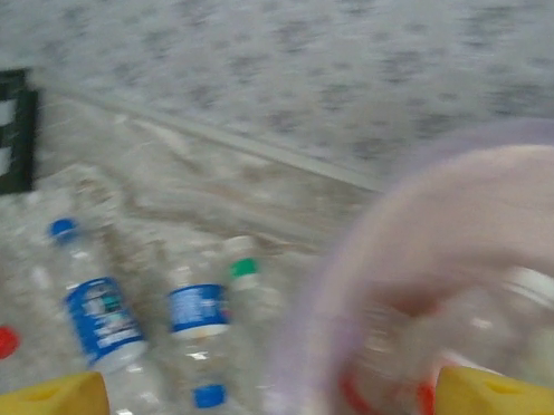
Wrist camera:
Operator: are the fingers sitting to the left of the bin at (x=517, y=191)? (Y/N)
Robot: Y.
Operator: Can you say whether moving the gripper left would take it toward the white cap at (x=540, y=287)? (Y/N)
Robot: N.
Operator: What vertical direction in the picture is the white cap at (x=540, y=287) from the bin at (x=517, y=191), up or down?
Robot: Down.
